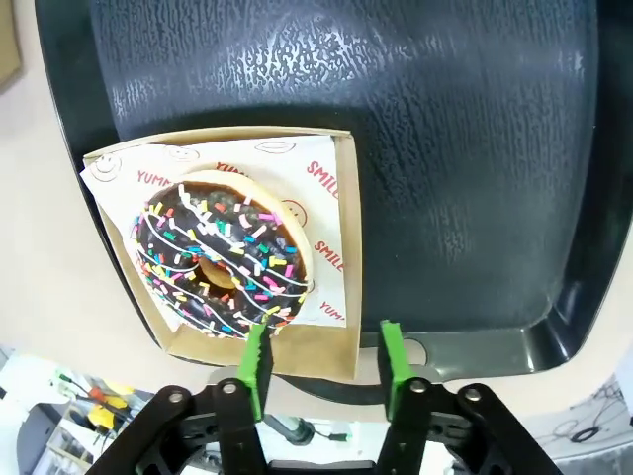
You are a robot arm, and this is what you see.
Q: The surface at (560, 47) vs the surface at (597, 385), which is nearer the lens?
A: The surface at (560, 47)
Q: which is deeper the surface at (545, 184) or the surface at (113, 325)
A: The surface at (113, 325)
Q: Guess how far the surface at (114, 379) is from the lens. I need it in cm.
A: 34.4 cm
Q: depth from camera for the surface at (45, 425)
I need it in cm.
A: 307.8 cm
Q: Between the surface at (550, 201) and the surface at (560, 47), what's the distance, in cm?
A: 7.7 cm
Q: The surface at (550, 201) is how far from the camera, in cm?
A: 15.6 cm
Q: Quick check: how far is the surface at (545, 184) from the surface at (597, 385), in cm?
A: 21.8 cm
